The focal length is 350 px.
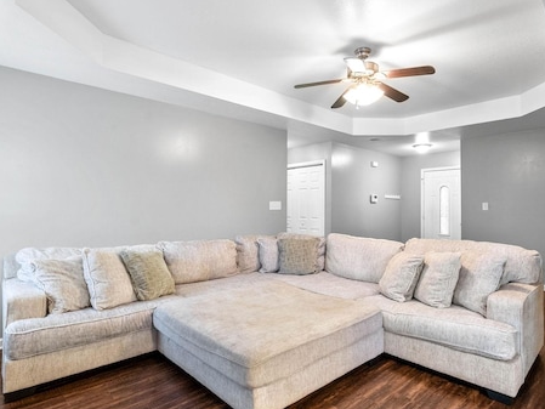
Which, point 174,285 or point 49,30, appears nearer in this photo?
point 49,30

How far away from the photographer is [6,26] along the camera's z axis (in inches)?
98.4

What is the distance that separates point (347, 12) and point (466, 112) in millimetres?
3036

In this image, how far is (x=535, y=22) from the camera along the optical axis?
2443mm

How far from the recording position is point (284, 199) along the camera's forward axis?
5.29 m

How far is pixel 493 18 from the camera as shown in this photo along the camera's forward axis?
2.44 meters

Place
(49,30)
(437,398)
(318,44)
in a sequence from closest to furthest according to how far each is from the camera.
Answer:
(437,398)
(49,30)
(318,44)

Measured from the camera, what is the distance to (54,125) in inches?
135

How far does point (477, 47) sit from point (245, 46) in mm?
2050

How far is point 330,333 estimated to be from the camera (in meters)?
2.20

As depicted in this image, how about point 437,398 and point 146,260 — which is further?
point 146,260

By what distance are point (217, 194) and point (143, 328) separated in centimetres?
211

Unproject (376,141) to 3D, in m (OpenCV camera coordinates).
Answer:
(1.87, -1.12, 6.08)

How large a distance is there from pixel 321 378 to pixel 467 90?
3.66m

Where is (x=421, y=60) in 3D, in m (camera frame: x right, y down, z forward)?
(1.44, -1.39, 3.23)

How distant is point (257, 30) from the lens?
2840mm

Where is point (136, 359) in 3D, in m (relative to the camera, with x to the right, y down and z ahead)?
(-1.05, 1.22, 2.90)

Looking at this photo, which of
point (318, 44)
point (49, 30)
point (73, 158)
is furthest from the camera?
point (73, 158)

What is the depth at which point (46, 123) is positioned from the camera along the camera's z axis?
3400 mm

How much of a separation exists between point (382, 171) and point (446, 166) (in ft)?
4.42

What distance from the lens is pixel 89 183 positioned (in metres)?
3.63

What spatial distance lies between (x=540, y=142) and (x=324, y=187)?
337 cm

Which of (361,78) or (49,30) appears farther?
(361,78)
